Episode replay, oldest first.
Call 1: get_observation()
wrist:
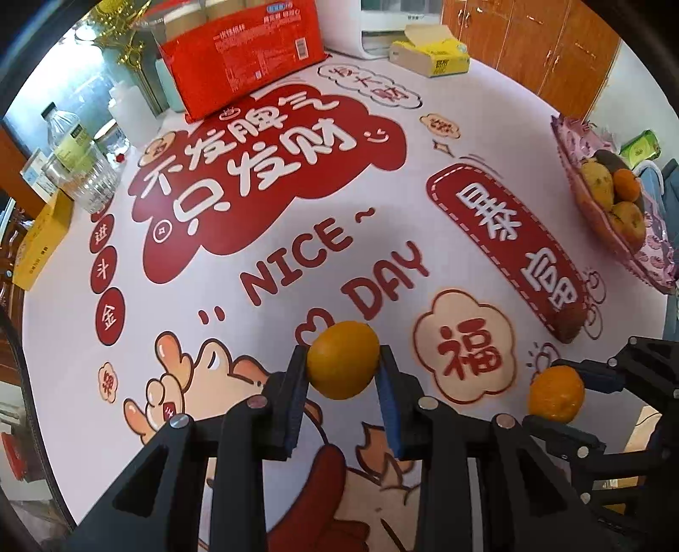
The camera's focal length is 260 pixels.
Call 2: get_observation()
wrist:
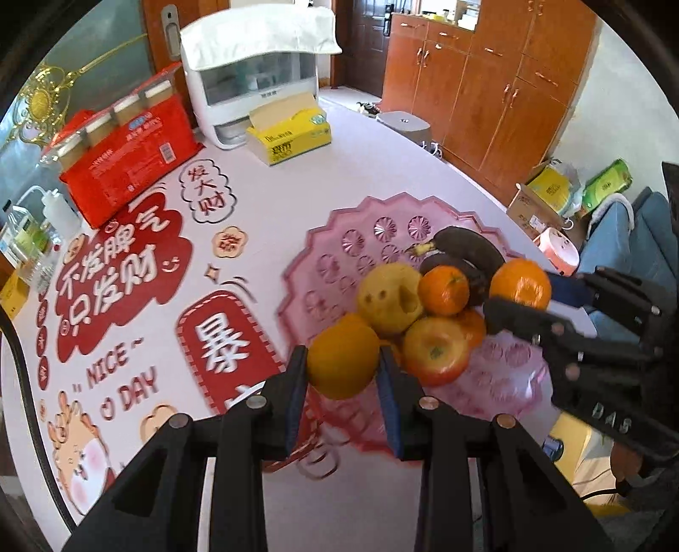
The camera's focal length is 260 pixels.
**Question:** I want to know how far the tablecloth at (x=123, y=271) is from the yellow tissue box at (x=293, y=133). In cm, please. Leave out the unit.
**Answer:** 35.9

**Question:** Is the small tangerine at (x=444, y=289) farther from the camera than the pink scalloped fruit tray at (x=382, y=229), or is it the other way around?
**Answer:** pink scalloped fruit tray

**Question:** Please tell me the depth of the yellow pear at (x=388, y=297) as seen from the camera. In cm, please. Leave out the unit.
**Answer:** 22.4

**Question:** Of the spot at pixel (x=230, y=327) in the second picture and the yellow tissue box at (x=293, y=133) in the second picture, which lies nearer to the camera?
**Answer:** spot at pixel (x=230, y=327) in the second picture

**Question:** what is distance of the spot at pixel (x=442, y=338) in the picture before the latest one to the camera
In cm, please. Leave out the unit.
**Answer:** 17.2

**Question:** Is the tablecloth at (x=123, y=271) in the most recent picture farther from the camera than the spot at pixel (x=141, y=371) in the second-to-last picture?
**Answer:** Yes

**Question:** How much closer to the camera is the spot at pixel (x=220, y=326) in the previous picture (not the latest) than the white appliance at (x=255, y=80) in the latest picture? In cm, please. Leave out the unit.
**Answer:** 17.2

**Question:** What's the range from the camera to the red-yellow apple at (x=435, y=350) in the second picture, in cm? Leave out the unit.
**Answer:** 20.7

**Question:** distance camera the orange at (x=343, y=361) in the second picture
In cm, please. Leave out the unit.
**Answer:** 10.3

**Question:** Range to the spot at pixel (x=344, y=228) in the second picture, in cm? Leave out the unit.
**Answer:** 26.8

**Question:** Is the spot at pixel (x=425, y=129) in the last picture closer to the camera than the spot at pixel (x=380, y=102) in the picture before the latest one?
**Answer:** No

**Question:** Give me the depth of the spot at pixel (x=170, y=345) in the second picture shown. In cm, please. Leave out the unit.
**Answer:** 25.5

